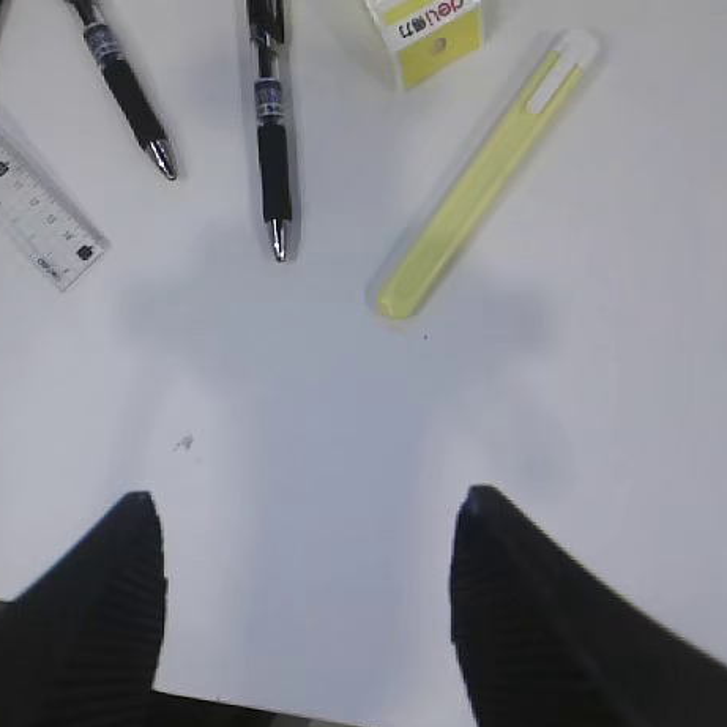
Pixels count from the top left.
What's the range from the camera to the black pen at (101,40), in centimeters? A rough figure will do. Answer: 32 cm
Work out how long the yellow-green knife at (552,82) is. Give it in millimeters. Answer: 128 mm
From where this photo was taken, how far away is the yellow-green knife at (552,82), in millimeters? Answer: 289 mm
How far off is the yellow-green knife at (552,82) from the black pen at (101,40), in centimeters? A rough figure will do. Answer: 18 cm
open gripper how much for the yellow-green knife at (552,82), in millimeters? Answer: 16 mm
